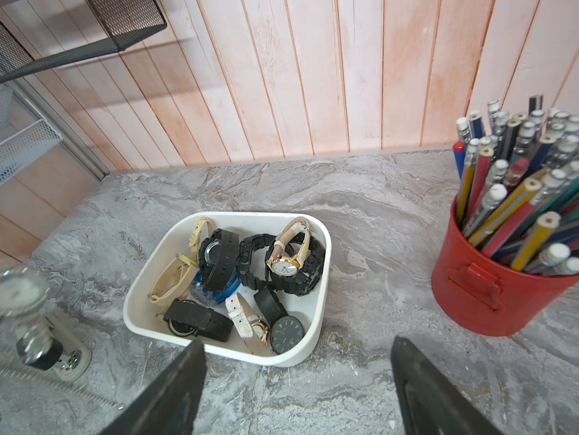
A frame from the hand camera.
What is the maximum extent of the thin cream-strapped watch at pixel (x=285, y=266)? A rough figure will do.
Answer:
around 3 in
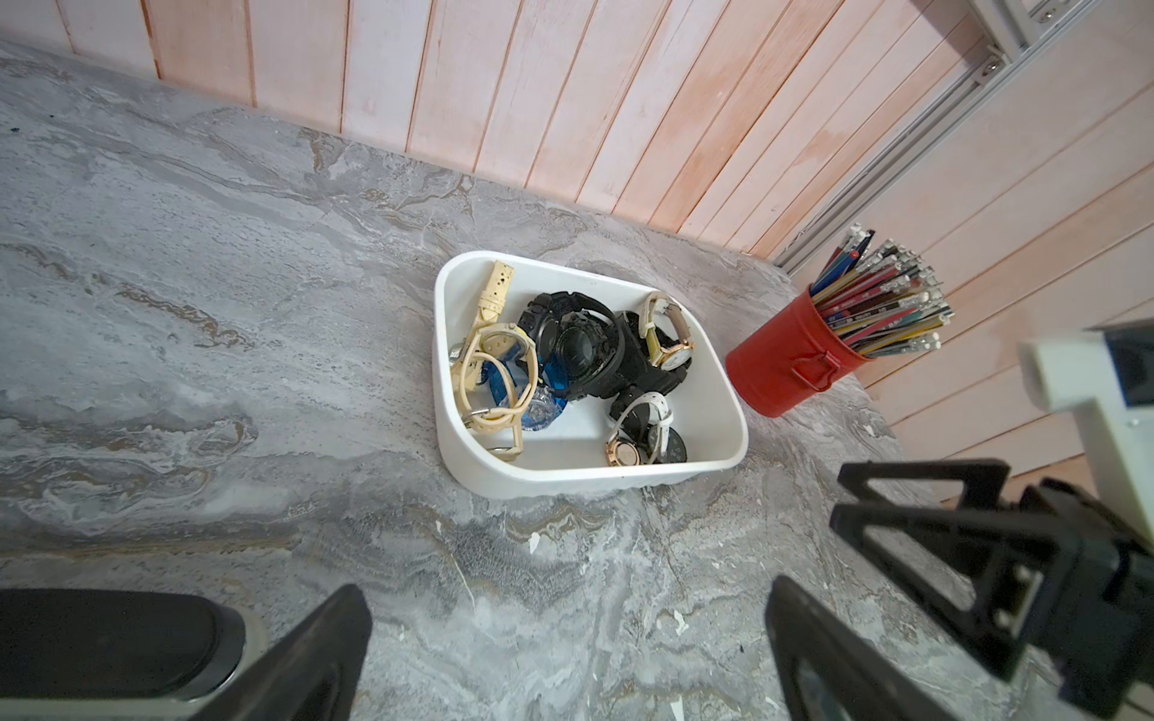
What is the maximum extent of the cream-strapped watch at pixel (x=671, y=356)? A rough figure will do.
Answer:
around 3 in
